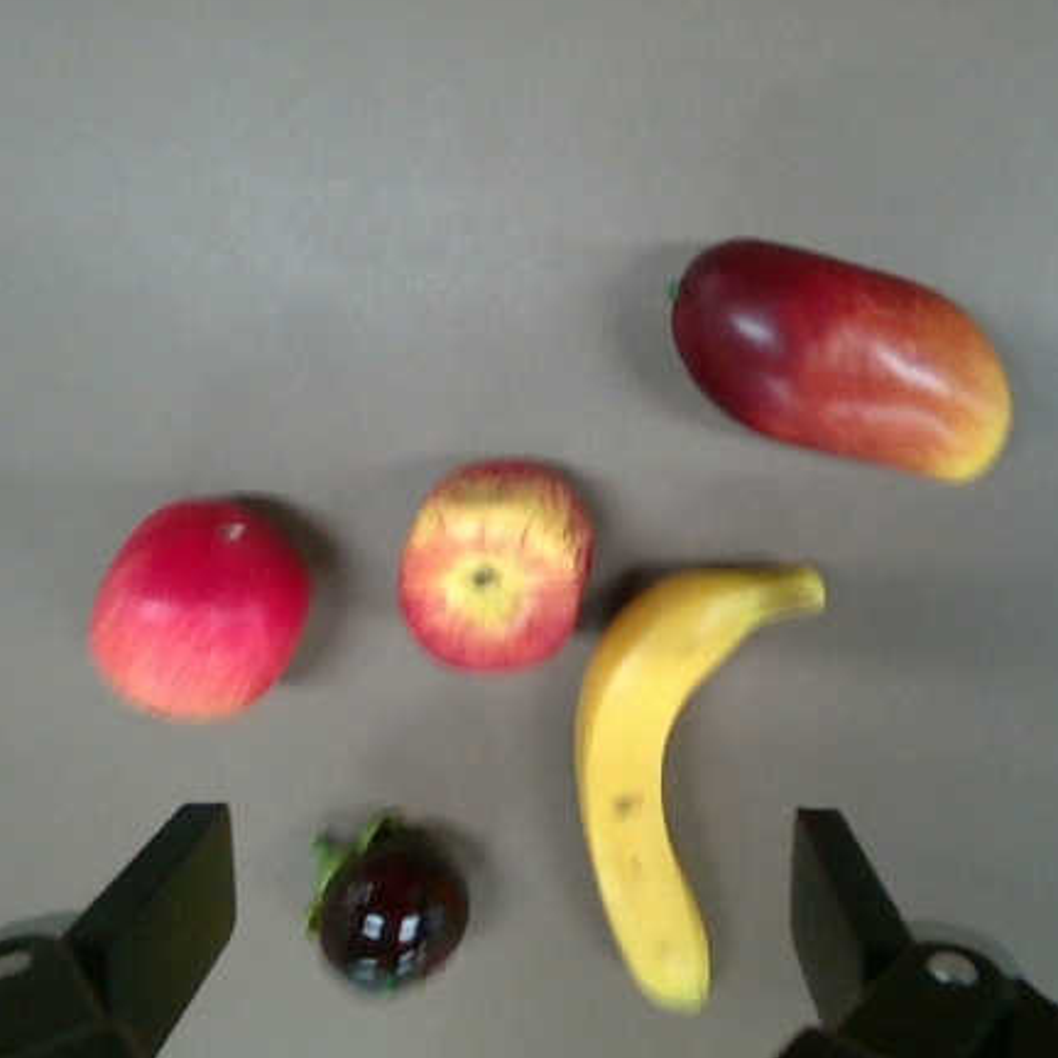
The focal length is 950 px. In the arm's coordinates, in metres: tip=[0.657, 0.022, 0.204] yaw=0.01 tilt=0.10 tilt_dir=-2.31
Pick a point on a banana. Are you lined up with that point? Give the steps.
Banana: at (650, 770)
Spot straight below the gripper: (574, 607)
Error right in the picture ≈ 0.026 m
Error up in the picture ≈ -0.070 m
Picture right, in the arm's axes = (cos(yaw), sin(yaw)) = (cos(0.01), sin(0.01)) = (1.000, 0.010)
Picture up, in the arm's axes = (-sin(yaw), cos(yaw)) = (-0.010, 1.000)
Move = error right × picture right + error up × picture up = 0.026 × (1.000, 0.010) + (-0.070) × (-0.010, 1.000) = (0.027, -0.070) m
New position = tip + move = (0.657, 0.022) + (0.027, -0.070) = (0.684, -0.048) m
Distance to move = √(0.027² + (-0.070)²) = 0.075 m
Lined up (within 0.02 m)? 0.075 ≥ 0.02, so no
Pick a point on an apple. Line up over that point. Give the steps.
Apple: at (495, 566)
Spot straight below the gripper: (574, 607)
Error right in the picture ≈ -0.025 m
Error up in the picture ≈ 0.015 m
Picture right, in the arm's axes = (cos(yaw), sin(yaw)) = (cos(0.01), sin(0.01)) = (1.000, 0.010)
Picture up, in the arm's axes = (-sin(yaw), cos(yaw)) = (-0.010, 1.000)
Move = error right × picture right + error up × picture up = -0.025 × (1.000, 0.010) + 0.015 × (-0.010, 1.000) = (-0.025, 0.015) m
New position = tip + move = (0.657, 0.022) + (-0.025, 0.015) = (0.632, 0.037) m
Distance to move = √((-0.025)² + 0.015²) = 0.029 m
Lined up before the move (within 0.02 m)? 0.029 ≥ 0.02, so no
